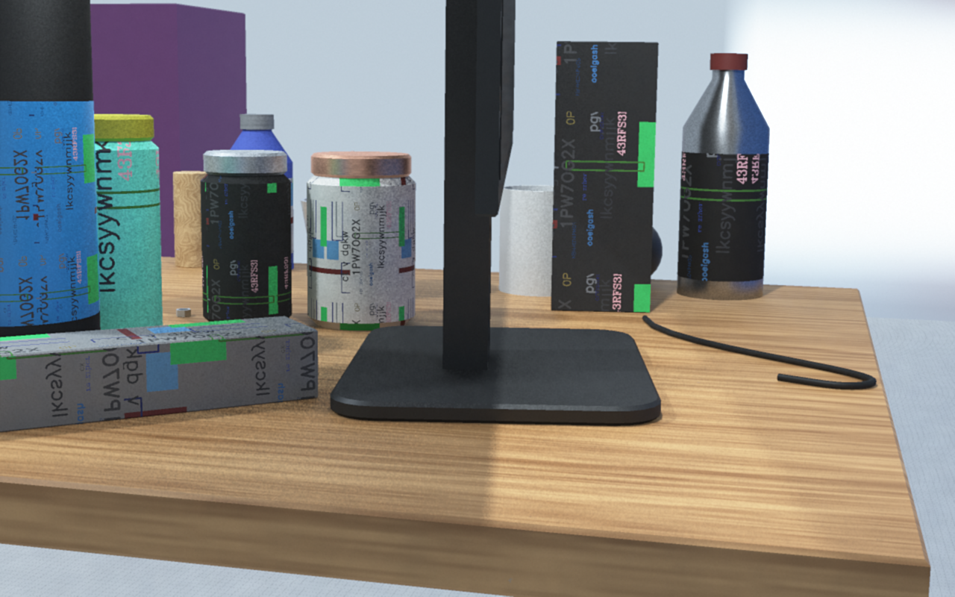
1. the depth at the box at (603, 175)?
It's roughly 984 millimeters from the lens.
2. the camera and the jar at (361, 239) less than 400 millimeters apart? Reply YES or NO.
NO.
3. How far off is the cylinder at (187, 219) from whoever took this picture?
Approximately 1207 millimeters.
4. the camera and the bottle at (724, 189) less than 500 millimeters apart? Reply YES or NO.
NO.
